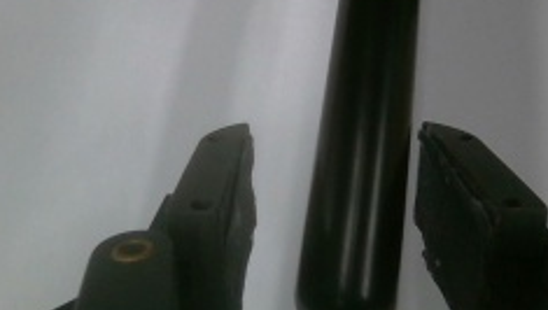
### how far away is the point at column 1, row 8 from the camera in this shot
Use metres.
About 0.180 m.

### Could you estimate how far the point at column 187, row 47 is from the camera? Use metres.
About 0.178 m.

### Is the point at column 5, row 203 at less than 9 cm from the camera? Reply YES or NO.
NO.

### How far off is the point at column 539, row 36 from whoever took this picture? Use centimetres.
About 18.1 cm.

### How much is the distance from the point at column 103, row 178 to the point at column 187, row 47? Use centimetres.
About 5.3 cm.

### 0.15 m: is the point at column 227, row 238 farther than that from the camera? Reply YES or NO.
NO.

